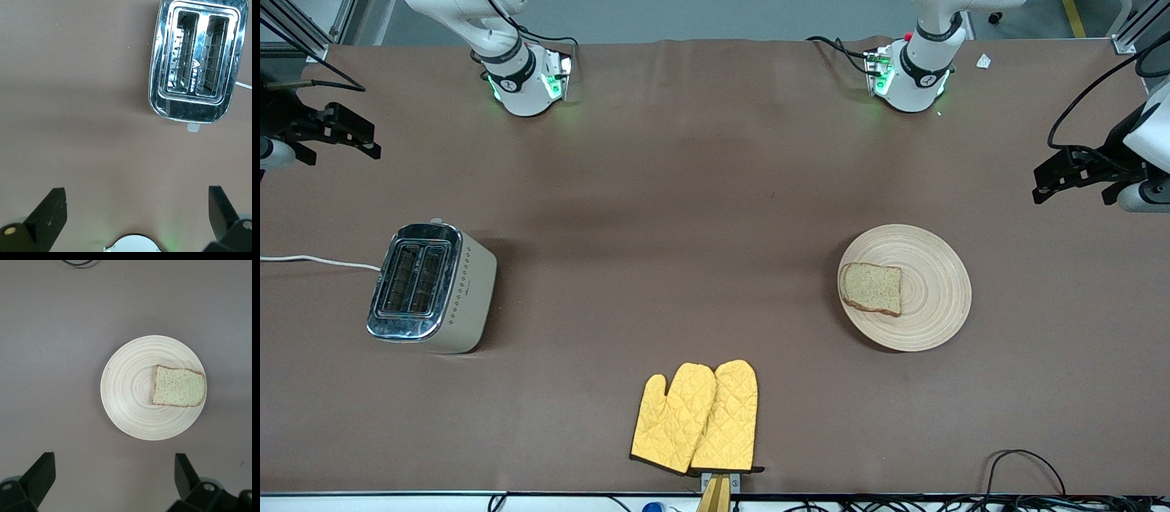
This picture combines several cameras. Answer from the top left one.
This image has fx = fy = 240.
Query: Where does the toaster at (199, 77) sit relative to the end effector, in its frame, along all three axes in cm? Format: JSON Count right and down and forward as positive.
Result: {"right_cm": 9.5, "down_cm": -7.4, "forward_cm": 27.8}
